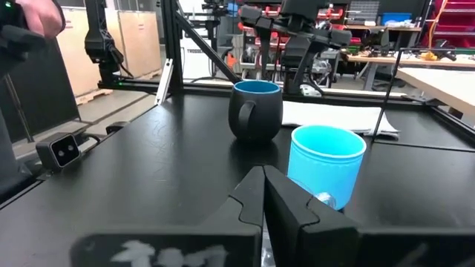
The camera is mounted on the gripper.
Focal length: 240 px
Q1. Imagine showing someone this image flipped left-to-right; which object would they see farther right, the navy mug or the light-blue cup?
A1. The navy mug.

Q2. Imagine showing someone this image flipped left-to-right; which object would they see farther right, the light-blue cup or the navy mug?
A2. The navy mug.

